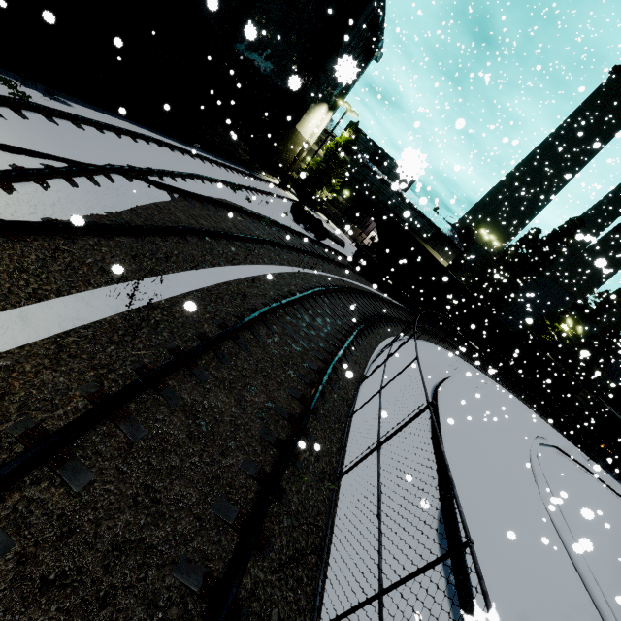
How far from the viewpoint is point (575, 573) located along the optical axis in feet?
27.6

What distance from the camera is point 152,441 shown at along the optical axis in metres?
3.51

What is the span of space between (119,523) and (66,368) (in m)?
1.80

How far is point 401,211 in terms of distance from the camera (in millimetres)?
37250

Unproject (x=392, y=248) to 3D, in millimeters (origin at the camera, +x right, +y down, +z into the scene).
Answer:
(5681, -4270, 21516)

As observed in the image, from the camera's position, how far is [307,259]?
15125 millimetres

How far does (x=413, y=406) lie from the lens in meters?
10.2

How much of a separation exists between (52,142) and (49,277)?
15.2 feet

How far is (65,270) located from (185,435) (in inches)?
121

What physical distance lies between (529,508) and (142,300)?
1245 centimetres

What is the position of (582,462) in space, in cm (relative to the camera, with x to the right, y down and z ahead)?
(2330, 1300, 2658)

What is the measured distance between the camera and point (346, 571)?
4.06 meters

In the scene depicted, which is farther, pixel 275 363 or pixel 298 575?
pixel 275 363

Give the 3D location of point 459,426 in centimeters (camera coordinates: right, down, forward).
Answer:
(540, 420, 1125)

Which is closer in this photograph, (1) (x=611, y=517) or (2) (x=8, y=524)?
(2) (x=8, y=524)

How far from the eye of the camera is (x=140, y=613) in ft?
7.98

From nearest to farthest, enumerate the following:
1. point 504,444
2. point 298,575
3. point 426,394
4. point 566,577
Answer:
point 298,575, point 426,394, point 566,577, point 504,444

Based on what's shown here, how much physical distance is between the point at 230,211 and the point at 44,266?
28.3ft

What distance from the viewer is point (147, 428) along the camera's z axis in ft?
11.7

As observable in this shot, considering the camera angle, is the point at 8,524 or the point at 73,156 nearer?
the point at 8,524

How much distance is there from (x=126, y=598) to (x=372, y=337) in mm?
11113

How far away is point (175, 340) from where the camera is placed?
4.92m

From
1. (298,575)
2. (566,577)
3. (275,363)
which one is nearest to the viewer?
(298,575)
